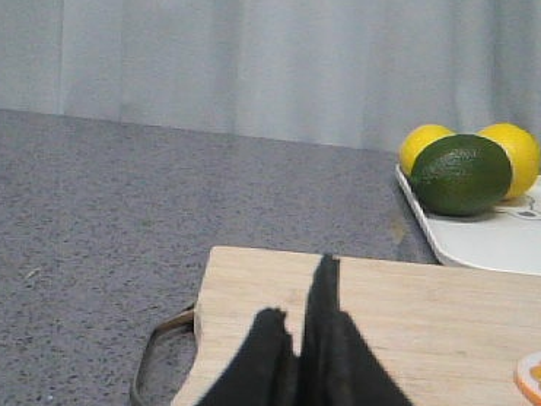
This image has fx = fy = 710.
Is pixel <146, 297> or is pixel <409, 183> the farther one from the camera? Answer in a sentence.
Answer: In terms of distance to the camera, between pixel <146, 297> and pixel <409, 183> the larger belongs to pixel <409, 183>.
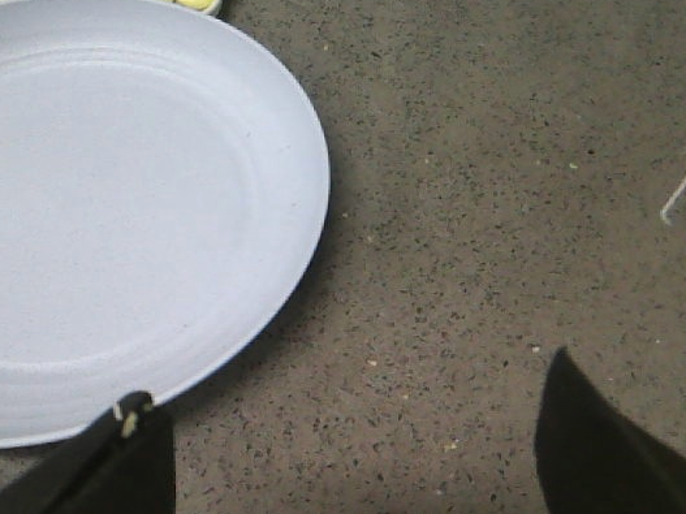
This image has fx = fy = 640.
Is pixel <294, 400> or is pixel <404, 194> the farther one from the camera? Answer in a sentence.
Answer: In terms of distance to the camera, between pixel <294, 400> and pixel <404, 194> the larger belongs to pixel <404, 194>.
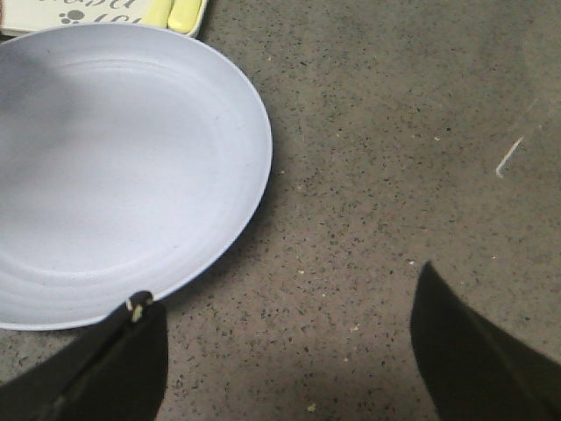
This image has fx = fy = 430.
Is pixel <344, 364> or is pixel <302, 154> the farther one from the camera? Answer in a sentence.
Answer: In terms of distance to the camera, between pixel <344, 364> and pixel <302, 154> the larger belongs to pixel <302, 154>.
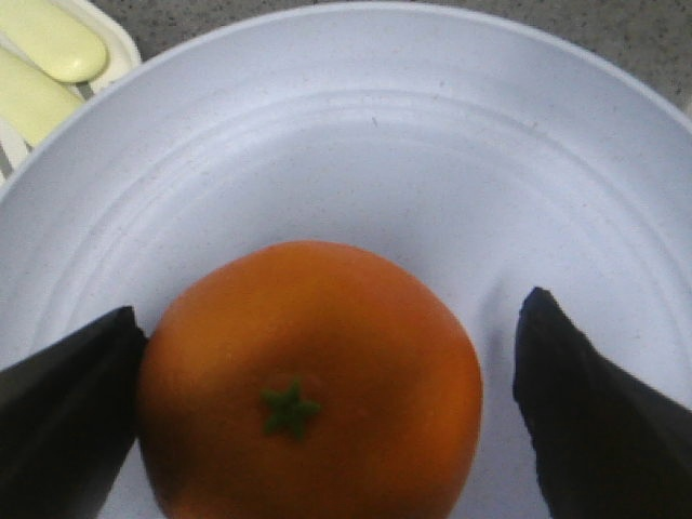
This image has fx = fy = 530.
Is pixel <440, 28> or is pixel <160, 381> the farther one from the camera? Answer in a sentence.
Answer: In terms of distance to the camera, between pixel <440, 28> and pixel <160, 381> the larger belongs to pixel <440, 28>.
